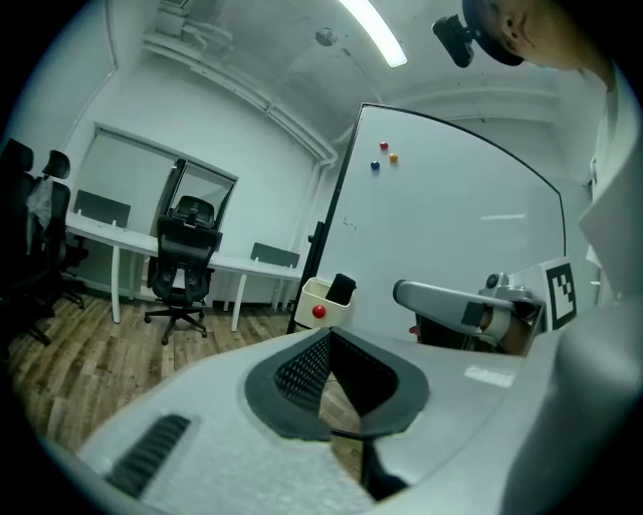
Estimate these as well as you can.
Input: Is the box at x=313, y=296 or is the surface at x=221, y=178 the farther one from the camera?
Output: The surface at x=221, y=178 is further away.
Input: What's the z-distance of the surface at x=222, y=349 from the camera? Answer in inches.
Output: Somewhere near 44.8in.
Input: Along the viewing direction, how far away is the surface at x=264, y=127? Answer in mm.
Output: Approximately 1797mm.
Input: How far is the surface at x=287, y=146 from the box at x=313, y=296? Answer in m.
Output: It comes to 2.665m.
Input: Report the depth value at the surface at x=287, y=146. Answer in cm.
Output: Maybe 214.3cm.
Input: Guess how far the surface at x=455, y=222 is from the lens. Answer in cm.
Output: 37.4cm or so.
